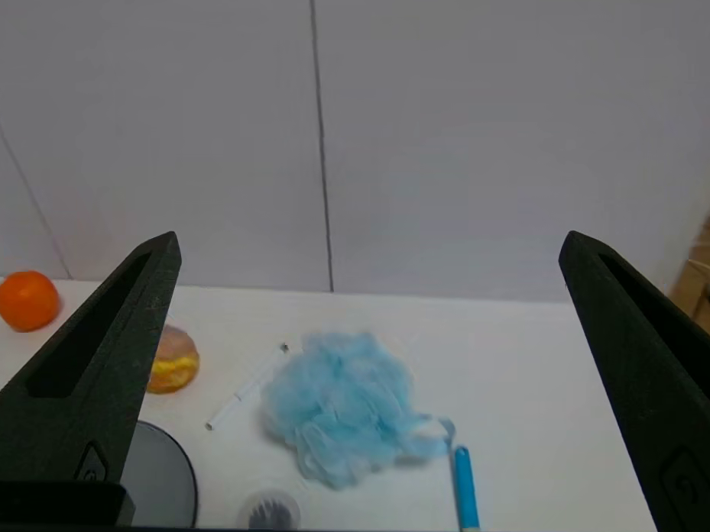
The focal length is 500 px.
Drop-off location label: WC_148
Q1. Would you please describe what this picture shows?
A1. Two dark gripper fingers frame a white surface holding a fluffy light blue bath pouf, a round orange object, a thin white stick, a blue pen-like item and a few other things, with a pale panelled wall behind.

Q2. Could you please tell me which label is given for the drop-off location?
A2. The drop-off location label is WC_148.

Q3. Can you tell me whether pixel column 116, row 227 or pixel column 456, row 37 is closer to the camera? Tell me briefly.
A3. Pixel column 456, row 37 is closer.

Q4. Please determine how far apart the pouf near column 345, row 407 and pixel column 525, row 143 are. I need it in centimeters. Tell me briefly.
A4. The distance is about 34.0 centimetres.

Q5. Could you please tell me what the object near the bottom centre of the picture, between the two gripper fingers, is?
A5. It is a light blue mesh bath pouf.

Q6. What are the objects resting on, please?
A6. A plain white surface

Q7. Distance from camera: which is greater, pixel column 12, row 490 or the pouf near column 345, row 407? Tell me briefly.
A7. The pouf near column 345, row 407 is more distant.

